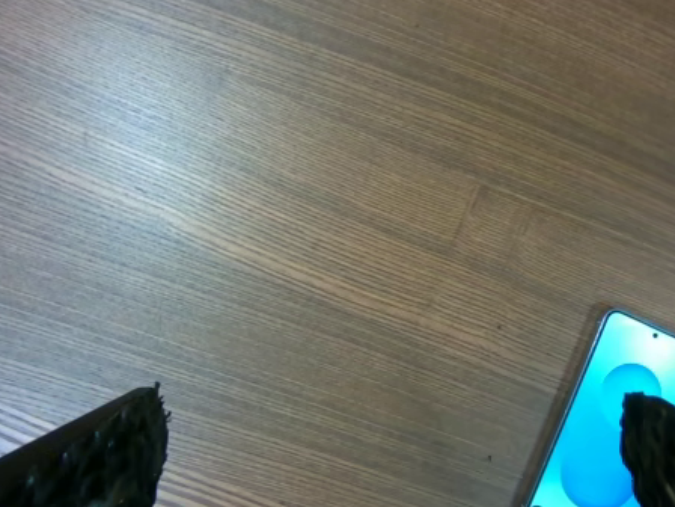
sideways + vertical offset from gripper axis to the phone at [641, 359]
Right by 5.9in / down by 5.0in.
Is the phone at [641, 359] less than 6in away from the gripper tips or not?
No.
